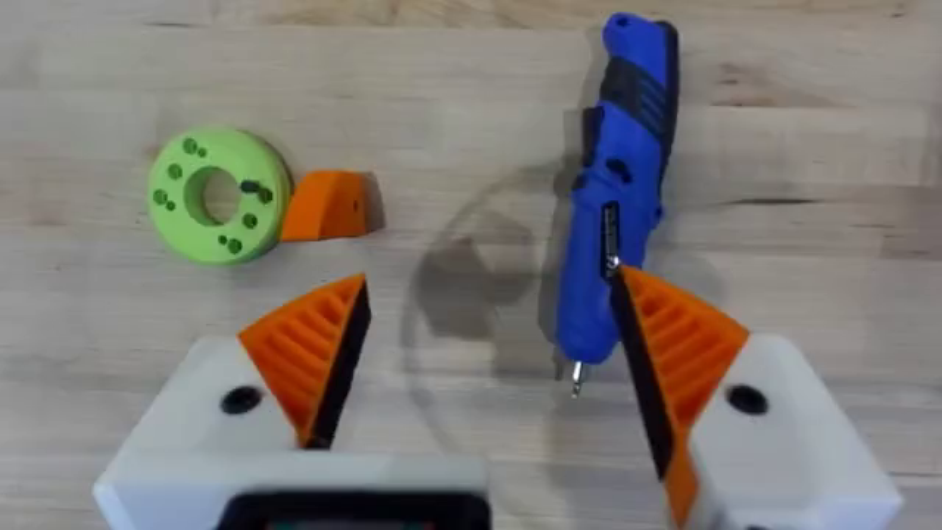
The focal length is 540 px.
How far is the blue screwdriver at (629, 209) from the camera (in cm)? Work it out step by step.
Real size: about 5.3 cm
Endpoints: (572, 201), (662, 214)
Size in the image = sqrt((662 - 572)^2 + (214 - 201)^2) = 91 px
Distance from the camera = focal length * real size / size in the image = 540 * 5.3 / 91 = 31.5 cm
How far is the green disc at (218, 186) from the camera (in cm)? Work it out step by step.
Real size: about 8.7 cm
Endpoints: (200, 261), (233, 130)
Size in the image = sqrt((233 - 200)^2 + (261 - 130)^2) = 135 px
Distance from the camera = focal length * real size / size in the image = 540 * 8.7 / 135 = 34.8 cm
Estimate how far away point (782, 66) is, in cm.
33.3
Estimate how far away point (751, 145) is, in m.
0.338
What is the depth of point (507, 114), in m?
0.346
